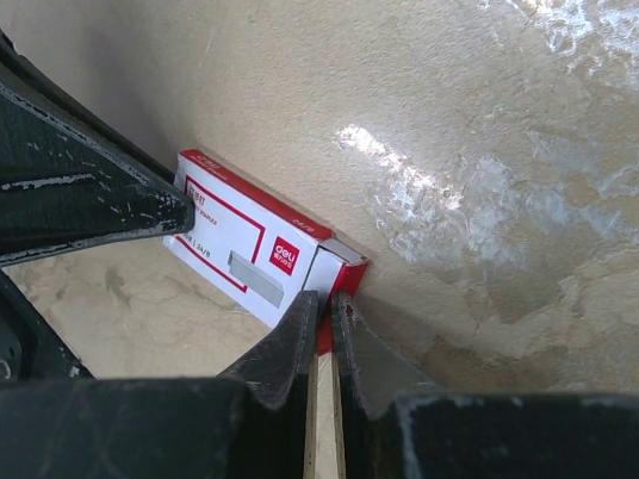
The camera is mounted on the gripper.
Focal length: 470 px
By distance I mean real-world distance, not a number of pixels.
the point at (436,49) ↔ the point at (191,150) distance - 0.099 metres
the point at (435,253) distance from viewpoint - 0.134 metres
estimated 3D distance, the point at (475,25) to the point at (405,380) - 0.090 metres
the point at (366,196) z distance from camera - 0.144 metres
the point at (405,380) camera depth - 0.079 metres
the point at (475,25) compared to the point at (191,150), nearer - the point at (475,25)
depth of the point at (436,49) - 0.123 metres
